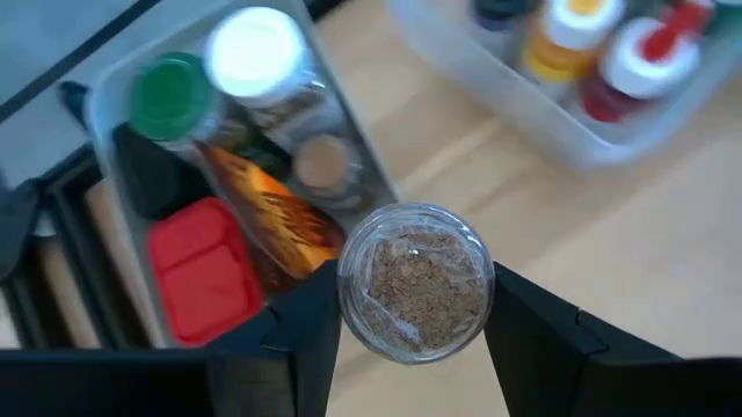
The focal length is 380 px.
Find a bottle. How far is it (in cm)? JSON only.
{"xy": [575, 22], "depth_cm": 15.8}
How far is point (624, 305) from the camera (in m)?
0.222
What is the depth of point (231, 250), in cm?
18.1
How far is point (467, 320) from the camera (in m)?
0.086
